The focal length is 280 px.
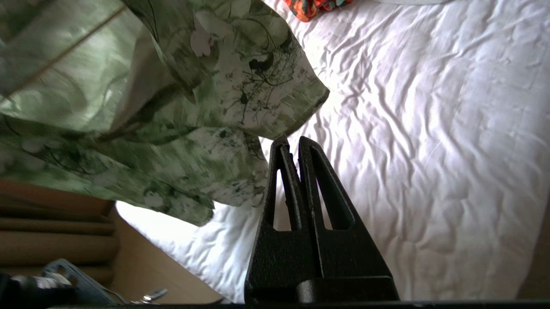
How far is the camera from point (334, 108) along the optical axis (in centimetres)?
83.5

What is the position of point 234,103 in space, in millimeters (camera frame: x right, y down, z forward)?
(-45, -58, 307)

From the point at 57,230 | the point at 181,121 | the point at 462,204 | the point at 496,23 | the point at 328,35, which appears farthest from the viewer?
the point at 57,230

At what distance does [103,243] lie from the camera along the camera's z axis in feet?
5.22

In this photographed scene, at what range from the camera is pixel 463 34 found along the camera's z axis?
2.576 feet

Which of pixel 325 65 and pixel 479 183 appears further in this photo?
pixel 325 65

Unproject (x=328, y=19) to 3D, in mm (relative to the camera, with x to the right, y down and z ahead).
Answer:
(184, -477, 972)

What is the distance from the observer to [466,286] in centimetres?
57.8

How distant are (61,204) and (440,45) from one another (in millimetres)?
1848

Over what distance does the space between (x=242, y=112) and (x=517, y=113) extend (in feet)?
2.37

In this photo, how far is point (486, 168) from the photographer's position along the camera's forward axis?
0.64m

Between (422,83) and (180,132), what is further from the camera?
(422,83)

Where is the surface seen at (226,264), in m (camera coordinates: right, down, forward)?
(-0.138, 0.308, 0.779)

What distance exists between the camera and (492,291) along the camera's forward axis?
56.7 cm

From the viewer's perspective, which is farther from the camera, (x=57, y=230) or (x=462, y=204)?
(x=57, y=230)

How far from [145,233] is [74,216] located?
91.6 centimetres

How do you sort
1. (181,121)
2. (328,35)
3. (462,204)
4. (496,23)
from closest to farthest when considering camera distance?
1. (181,121)
2. (462,204)
3. (496,23)
4. (328,35)

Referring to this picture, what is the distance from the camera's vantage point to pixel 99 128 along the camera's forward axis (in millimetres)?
309

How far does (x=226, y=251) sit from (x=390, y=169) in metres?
0.50

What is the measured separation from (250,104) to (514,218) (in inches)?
25.45

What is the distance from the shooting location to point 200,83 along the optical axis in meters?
0.28

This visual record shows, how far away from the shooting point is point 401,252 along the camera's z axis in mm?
640

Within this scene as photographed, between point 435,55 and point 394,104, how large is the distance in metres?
0.19
